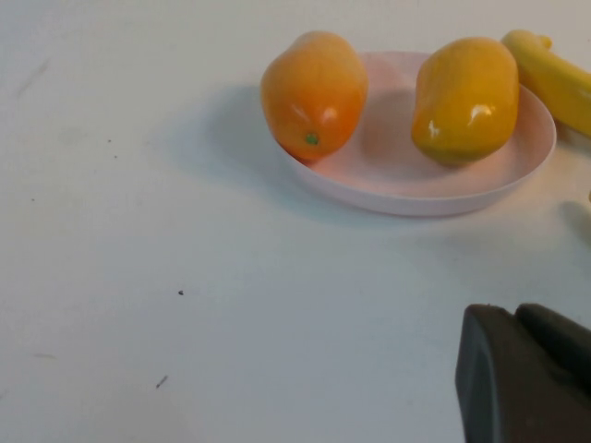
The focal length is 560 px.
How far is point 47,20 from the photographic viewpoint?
1.727ft

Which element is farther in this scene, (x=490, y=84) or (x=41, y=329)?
(x=490, y=84)

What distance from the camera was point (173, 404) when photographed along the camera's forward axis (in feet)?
0.78

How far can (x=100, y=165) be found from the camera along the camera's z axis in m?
0.36

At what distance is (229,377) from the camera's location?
9.74 inches

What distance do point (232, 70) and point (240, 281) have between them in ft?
0.78

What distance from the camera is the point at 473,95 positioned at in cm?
32.6

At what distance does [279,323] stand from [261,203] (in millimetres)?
91

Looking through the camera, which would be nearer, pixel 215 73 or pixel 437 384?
pixel 437 384

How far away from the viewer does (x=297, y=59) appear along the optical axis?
0.34 metres

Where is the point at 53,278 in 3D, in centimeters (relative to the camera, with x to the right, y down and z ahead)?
(-12.3, 2.3, 29.0)

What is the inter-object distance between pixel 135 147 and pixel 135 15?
0.753 feet

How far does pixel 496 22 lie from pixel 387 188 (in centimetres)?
31.2

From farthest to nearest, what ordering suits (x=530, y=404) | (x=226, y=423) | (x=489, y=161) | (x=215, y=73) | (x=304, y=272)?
1. (x=215, y=73)
2. (x=489, y=161)
3. (x=304, y=272)
4. (x=226, y=423)
5. (x=530, y=404)

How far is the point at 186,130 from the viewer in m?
0.39

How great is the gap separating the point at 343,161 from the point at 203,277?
5.01 inches

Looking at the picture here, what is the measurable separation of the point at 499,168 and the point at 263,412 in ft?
0.72

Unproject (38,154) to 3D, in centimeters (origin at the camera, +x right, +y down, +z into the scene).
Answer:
(-16.5, -5.2, 36.8)

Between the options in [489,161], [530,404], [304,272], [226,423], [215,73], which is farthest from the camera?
[215,73]

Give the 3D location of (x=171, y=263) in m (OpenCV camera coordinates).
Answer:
(-0.064, 0.016, 0.298)

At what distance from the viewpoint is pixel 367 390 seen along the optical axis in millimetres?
243

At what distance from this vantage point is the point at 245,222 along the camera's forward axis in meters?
0.32
